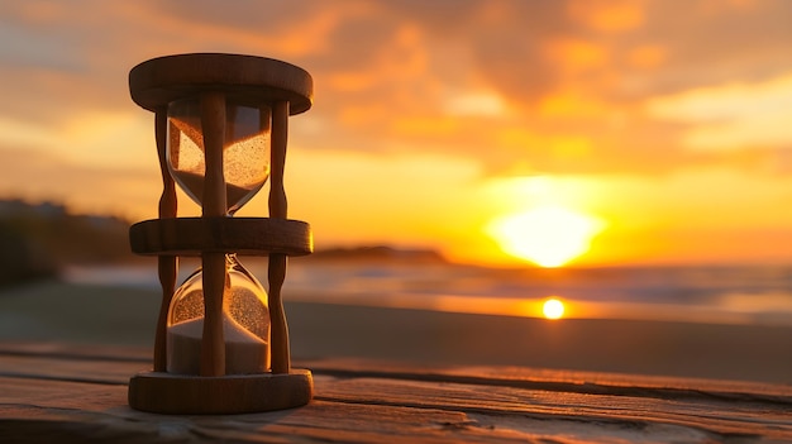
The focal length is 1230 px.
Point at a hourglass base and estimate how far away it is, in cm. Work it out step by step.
Position in the image: (219, 392)
Endpoints: (129, 395), (313, 390)
Size in pixels = √((313 - 129)² + (395 - 390)²) = 184 px
Physical size ≈ 7.3 cm
Depth = focal length · physical size / size in pixels = 1230 · 7.3 / 184 = 48.8 cm
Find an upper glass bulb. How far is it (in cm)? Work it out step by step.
Position in the image: (234, 149)
Endpoints: (168, 133), (268, 166)
Size in pixels = √((268 - 168)² + (166 - 133)²) = 105 px
Physical size ≈ 4.6 cm
Depth = focal length · physical size / size in pixels = 1230 · 4.6 / 105 = 53.9 cm
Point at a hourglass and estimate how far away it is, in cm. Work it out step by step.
Position in the image: (220, 180)
Endpoints: (220, 56), (220, 413)
Size in pixels = 413 - 56 = 357 px
Physical size ≈ 15.1 cm
Depth = focal length · physical size / size in pixels = 1230 · 15.1 / 357 = 52.0 cm
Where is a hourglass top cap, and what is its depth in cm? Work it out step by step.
Position in the image: (220, 79)
Endpoints: (129, 77), (313, 82)
Size in pixels = √((313 - 129)² + (82 - 77)²) = 184 px
Physical size ≈ 7.7 cm
Depth = focal length · physical size / size in pixels = 1230 · 7.7 / 184 = 51.5 cm
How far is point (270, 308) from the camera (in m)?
0.532
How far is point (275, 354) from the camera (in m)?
0.529
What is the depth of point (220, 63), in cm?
50.7
